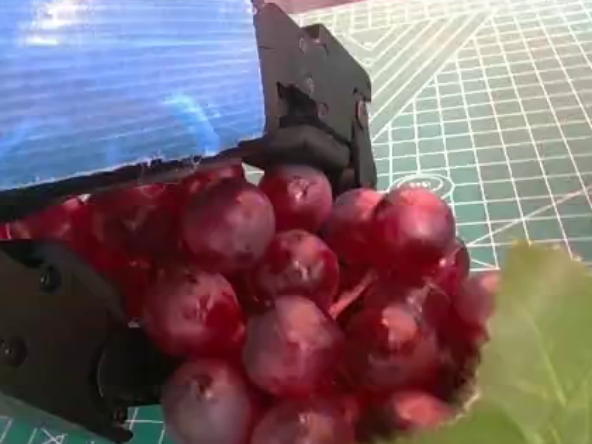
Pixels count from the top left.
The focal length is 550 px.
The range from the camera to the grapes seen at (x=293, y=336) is 9.4 cm.
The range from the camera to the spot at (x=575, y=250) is 15.3 cm.
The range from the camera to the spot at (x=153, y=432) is 13.0 cm.
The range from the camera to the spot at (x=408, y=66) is 26.2 cm.
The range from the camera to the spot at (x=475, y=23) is 28.4 cm.
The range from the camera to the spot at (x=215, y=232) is 9.8 cm.
